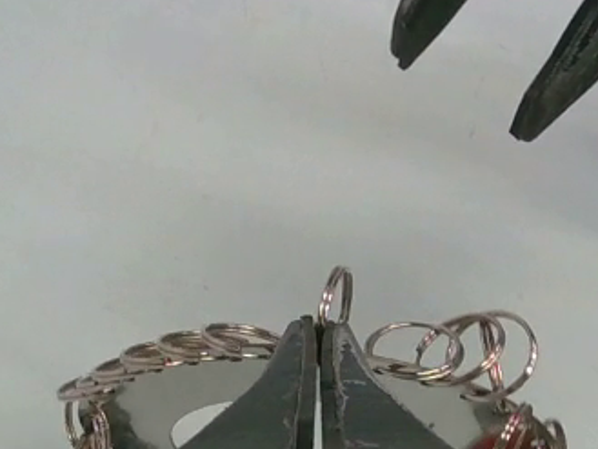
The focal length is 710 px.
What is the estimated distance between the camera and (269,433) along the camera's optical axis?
0.086m

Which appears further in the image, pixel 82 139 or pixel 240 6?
pixel 240 6

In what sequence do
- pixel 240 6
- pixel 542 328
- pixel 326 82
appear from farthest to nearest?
pixel 240 6 → pixel 326 82 → pixel 542 328

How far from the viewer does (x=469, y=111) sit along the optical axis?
582 mm

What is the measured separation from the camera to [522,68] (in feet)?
1.997

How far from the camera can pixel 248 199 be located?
1.765ft

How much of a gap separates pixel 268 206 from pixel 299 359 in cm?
41.9

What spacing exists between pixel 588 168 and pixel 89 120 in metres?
0.399

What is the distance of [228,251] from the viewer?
1.681 feet

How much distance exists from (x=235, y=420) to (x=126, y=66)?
0.570 metres

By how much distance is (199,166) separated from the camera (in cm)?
55.6

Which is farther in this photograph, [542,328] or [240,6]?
[240,6]

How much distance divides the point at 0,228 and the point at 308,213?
226 millimetres

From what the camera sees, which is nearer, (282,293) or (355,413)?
(355,413)

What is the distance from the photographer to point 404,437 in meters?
0.084

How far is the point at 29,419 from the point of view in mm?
447

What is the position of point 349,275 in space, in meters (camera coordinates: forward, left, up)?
(0.492, -0.036, -0.036)

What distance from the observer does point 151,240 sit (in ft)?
1.704

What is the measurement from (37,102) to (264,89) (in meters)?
0.188

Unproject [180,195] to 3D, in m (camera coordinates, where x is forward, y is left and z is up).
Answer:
(0.541, 0.089, 0.022)

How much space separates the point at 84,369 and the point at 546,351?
0.305 metres

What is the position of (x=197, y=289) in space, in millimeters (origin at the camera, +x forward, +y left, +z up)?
(496, 70, -46)

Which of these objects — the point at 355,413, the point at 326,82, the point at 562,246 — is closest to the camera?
the point at 355,413
